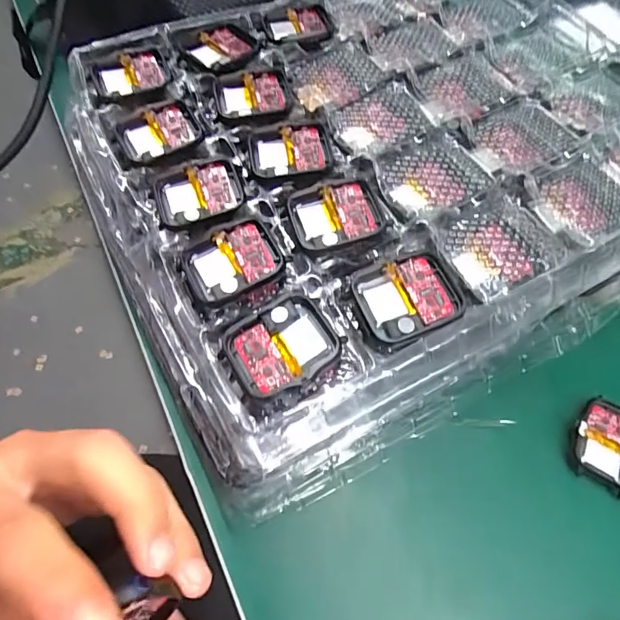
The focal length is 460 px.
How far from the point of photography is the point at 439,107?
26.1cm

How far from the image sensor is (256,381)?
184 mm

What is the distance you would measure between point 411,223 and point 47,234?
3.984 ft

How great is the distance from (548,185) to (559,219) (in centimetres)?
2.0

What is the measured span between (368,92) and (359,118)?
0.021 metres

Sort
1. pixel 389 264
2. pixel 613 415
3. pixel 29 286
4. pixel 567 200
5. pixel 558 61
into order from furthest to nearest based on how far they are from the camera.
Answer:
pixel 29 286 → pixel 558 61 → pixel 613 415 → pixel 567 200 → pixel 389 264

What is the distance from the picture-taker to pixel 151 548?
0.502ft

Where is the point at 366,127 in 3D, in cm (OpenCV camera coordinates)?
(3.2, -10.4, 26.0)

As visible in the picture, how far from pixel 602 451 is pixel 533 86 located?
207 millimetres

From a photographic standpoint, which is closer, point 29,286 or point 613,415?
point 613,415

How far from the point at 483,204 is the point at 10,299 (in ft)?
3.869

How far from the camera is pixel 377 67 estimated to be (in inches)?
10.90

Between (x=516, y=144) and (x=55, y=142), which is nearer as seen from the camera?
(x=516, y=144)

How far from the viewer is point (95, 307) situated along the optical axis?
3.578 feet

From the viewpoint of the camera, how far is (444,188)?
235mm

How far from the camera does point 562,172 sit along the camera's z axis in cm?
23.3

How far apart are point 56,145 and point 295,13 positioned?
3.955 ft

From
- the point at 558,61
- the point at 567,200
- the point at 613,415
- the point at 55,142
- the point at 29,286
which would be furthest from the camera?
the point at 55,142

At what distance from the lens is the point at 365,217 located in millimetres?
220

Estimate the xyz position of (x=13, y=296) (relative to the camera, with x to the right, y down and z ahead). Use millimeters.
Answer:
(-710, -32, 1091)

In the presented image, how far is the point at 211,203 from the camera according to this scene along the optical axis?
231 mm

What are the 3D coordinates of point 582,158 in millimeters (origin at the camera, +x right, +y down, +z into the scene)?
(140, -78, 235)
